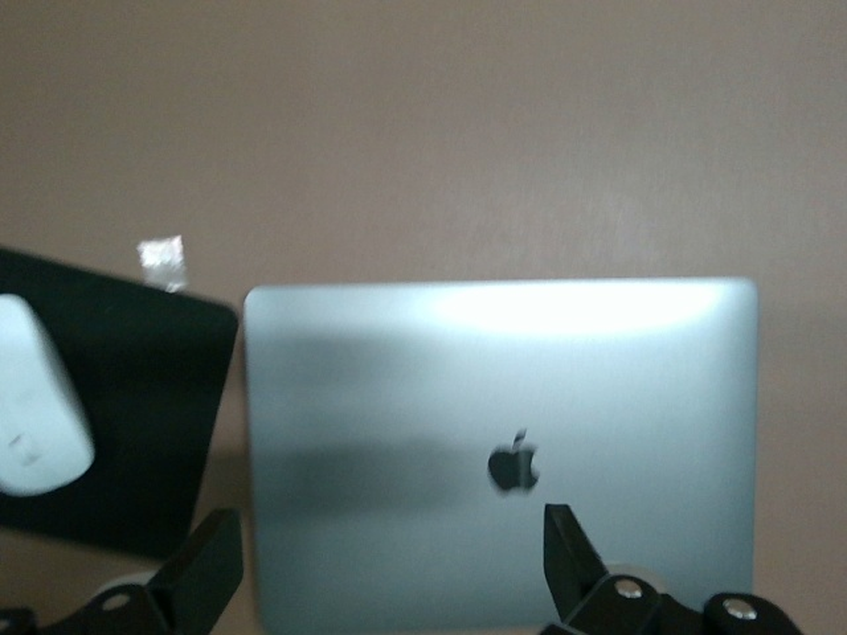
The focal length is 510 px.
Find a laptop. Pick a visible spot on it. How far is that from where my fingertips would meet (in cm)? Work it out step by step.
Where the fingertips would meet: pixel (395, 516), depth ≈ 16.4 cm
Laptop: pixel (499, 451), depth ≈ 30.4 cm
Ahead = object depth - fingertip depth = 30.4 - 16.4 = 14.0 cm
Right of the fingertips ≈ 5.3 cm
Down from the fingertips ≈ 1.4 cm
Total distance = sqrt(ahead^2 + right^2 + down^2) = sqrt(14.0^2 + 5.3^2 + 1.4^2) = 15.0 cm
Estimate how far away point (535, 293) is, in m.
0.301
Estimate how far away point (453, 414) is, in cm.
30.1
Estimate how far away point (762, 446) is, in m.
0.319
